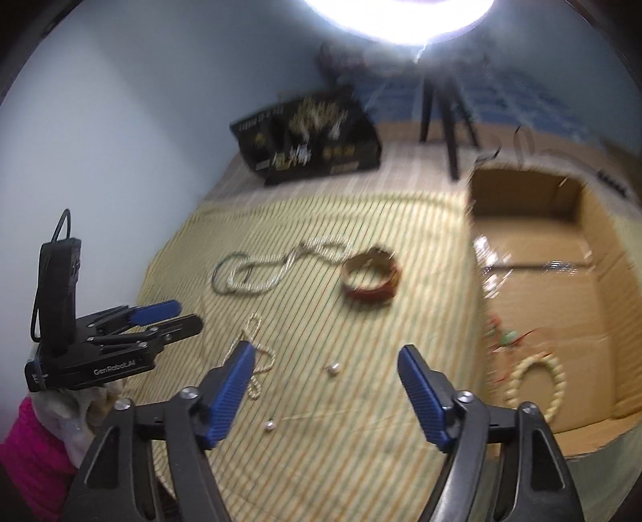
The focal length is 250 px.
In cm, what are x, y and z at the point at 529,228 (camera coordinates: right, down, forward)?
(23.2, -5.7, 20.1)

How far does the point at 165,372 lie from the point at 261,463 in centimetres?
20.2

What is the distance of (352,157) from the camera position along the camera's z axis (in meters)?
0.354

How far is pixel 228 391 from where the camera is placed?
0.256 ft

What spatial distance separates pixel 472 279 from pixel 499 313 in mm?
45

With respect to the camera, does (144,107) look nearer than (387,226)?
No

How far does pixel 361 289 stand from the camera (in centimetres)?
22.9

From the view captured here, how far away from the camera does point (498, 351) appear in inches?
6.29

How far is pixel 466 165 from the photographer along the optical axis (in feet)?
0.996

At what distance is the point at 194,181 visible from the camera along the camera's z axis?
514mm

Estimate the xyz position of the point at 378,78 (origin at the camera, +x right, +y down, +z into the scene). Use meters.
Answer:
(0.234, -0.849, 0.775)

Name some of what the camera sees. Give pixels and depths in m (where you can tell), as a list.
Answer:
- cream bead bracelet (533, 385)
- open brown cardboard box (533, 280): 0.174 m

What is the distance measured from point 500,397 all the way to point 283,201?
38.6 cm

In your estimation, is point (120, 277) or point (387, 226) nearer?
point (387, 226)

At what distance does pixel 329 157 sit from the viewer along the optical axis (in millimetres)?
365

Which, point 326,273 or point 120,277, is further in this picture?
point 120,277

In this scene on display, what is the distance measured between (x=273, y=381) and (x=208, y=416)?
176mm

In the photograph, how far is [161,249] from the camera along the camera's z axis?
456 mm
